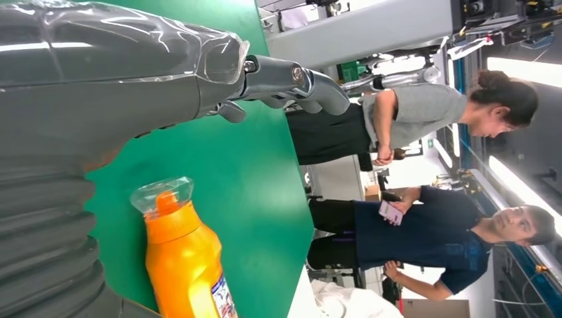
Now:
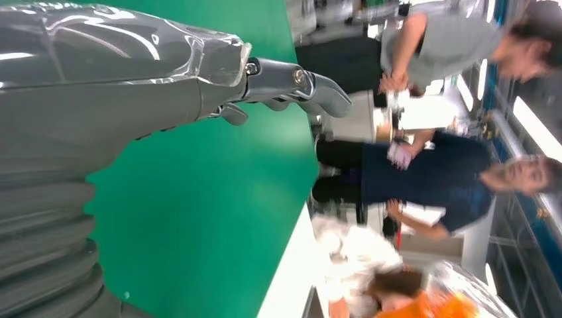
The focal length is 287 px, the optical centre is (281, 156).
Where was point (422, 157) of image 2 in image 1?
[413, 212]
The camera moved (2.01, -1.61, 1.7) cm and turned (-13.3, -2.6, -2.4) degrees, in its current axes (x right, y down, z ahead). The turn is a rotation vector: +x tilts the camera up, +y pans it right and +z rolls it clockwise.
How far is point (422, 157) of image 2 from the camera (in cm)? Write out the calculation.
In image 1: (413, 212)
Lens distortion: small
Corrected for the turn = (413, 212) rotated by (13.3, 2.6, 2.4) degrees = (425, 151)
Shift in y = 151 − 157 = -6 px, too small to triangulate
Estimated depth ≈ 156.1 cm
